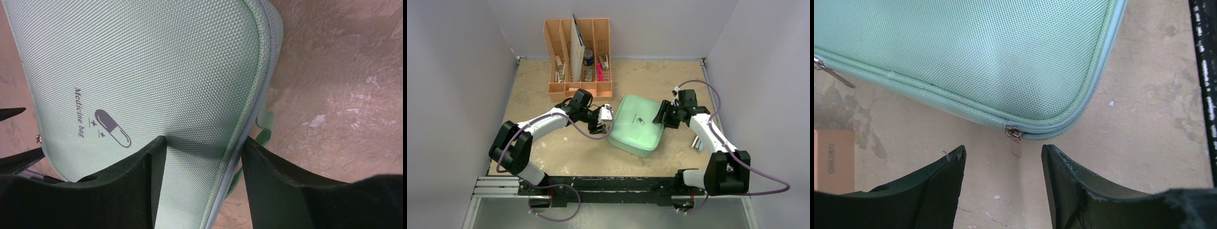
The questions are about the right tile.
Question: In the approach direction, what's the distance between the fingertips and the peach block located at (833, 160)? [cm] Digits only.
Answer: 3.0

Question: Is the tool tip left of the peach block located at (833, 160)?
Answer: nope

